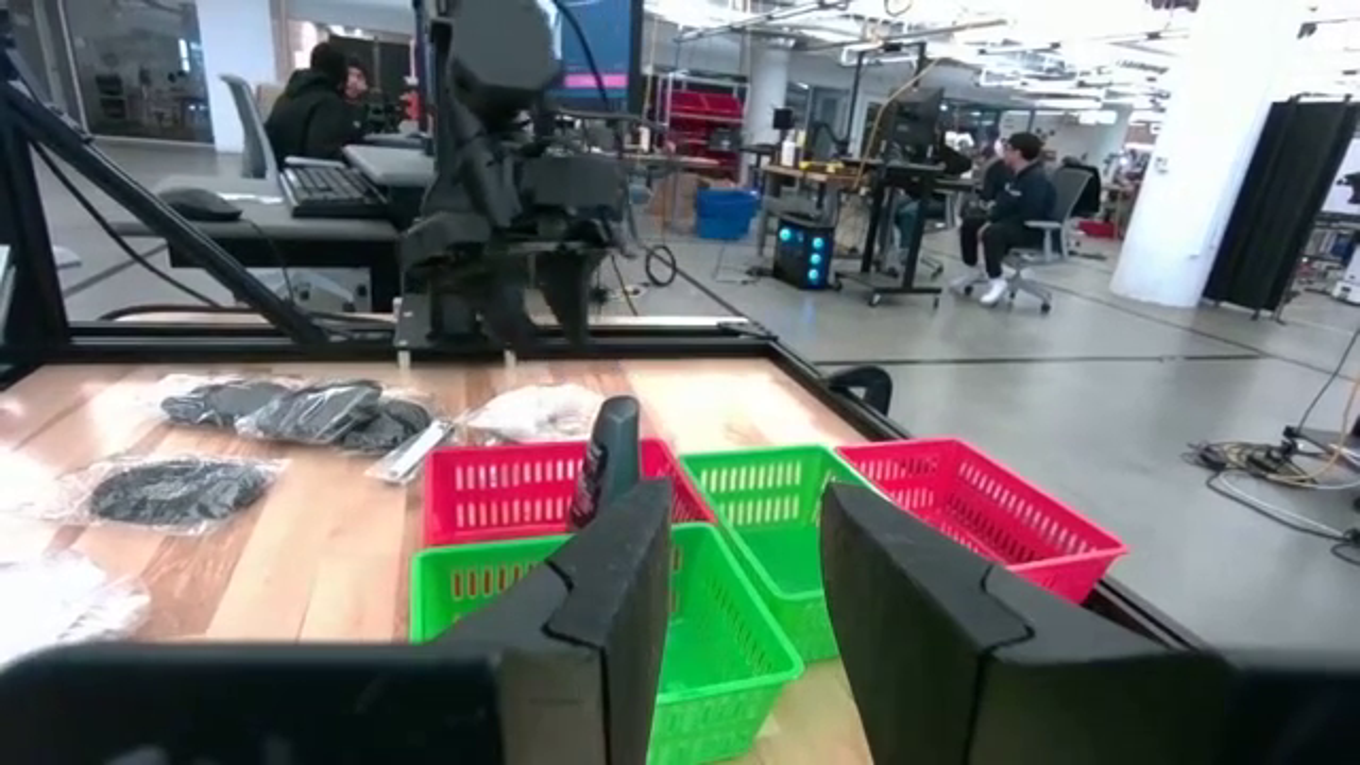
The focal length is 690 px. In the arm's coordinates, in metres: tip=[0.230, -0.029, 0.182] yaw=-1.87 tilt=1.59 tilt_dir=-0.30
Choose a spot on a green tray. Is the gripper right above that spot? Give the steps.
Green tray: at (729, 659)
Going straight down, the gripper lands: below the image
Offset right in the image ≈ 0.033 m
Offset up in the image ≈ 0.180 m
Image right, in the arm's axes = (cos(yaw), sin(yaw)) = (cos(-1.87), sin(-1.87)) = (-0.295, -0.956)
Image up, in the arm's axes = (-sin(yaw), cos(yaw)) = (0.956, -0.295)
Move = offset right × image right + offset up × image up = 0.033 × (-0.295, -0.956) + 0.180 × (0.956, -0.295) = (0.162, -0.085) m
New position = tip + move = (0.230, -0.029) + (0.162, -0.085) = (0.392, -0.114) m
Length of the move = √(0.162² + (-0.085)²) = 0.183 m
Lined up (within 0.02 m)? 0.183 ≥ 0.02, so no
